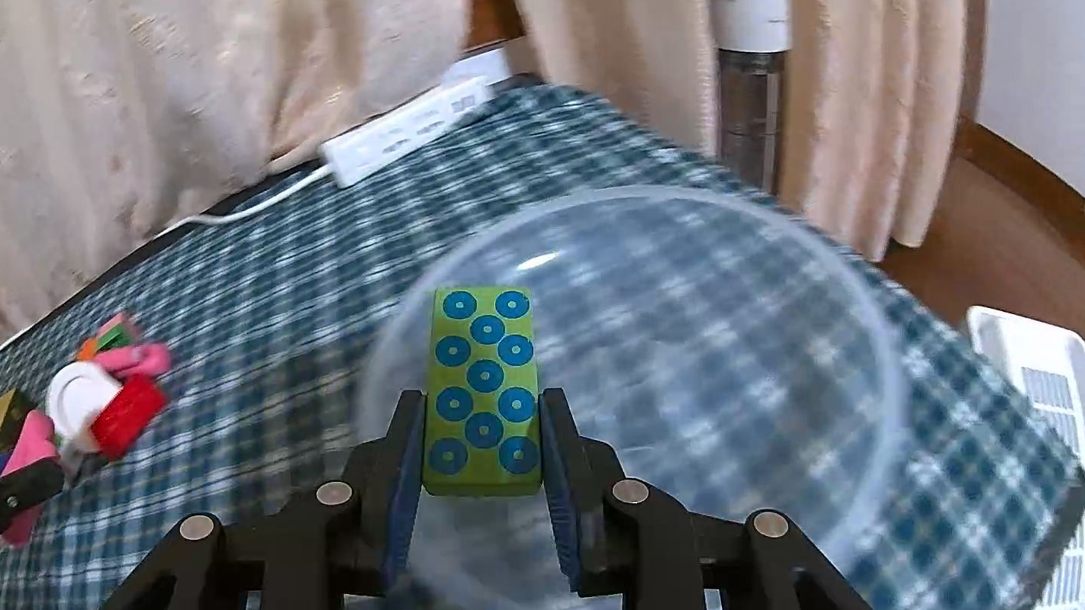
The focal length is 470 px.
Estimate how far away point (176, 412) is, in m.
0.26
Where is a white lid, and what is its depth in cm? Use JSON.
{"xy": [91, 393], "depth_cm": 24.5}
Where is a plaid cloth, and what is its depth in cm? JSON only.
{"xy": [269, 310], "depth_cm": 31.9}
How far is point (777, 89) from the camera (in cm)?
49.9
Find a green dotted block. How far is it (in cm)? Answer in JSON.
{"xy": [481, 420], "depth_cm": 11.2}
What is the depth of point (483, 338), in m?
0.13
